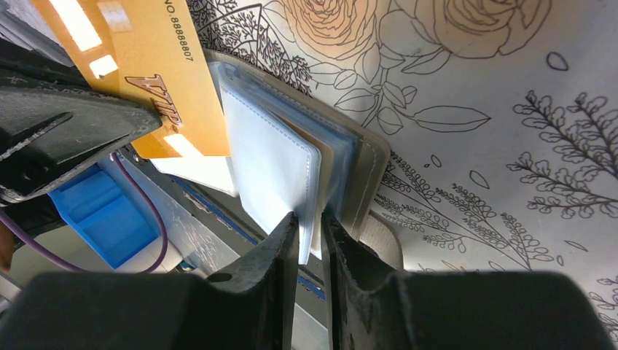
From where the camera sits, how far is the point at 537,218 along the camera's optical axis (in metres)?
0.086

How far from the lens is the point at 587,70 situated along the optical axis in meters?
0.061

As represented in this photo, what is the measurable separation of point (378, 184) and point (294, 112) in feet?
0.137

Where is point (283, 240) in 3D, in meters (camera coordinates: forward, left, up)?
(0.104, 0.010, -0.020)

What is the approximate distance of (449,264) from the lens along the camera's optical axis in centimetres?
12.2

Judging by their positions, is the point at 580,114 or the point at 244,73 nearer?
the point at 580,114

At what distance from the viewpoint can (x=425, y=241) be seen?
0.407 ft

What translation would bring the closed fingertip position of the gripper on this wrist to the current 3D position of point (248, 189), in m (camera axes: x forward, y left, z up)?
(0.021, 0.033, 0.012)

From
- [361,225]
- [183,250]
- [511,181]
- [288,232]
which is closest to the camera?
[511,181]

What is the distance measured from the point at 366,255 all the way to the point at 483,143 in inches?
1.74

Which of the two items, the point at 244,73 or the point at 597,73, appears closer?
the point at 597,73

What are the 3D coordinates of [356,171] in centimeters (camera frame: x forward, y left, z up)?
(12.2, -1.7, 0.3)

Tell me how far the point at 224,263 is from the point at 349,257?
0.352 metres

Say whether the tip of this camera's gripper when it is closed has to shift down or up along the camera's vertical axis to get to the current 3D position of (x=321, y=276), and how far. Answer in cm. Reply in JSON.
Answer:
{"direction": "down", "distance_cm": 5.0}

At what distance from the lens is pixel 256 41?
11.9 centimetres

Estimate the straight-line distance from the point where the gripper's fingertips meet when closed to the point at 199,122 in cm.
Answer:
7.0

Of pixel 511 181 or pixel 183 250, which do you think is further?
pixel 183 250

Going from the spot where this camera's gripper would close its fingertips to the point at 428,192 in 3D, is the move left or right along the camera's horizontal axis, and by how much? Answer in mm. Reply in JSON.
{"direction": "right", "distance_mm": 40}

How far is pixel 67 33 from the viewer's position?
12.4cm

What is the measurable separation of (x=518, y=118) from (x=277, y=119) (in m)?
0.076

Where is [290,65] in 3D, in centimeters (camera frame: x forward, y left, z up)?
(11.5, 0.8, 4.1)

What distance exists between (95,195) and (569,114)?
2.567 feet

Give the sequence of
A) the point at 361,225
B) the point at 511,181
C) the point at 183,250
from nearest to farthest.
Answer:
the point at 511,181 < the point at 361,225 < the point at 183,250

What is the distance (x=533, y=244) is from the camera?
0.301ft

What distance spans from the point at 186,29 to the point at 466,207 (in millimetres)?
119

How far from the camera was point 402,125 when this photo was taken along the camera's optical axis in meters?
0.098

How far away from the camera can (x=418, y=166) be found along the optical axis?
0.103 meters
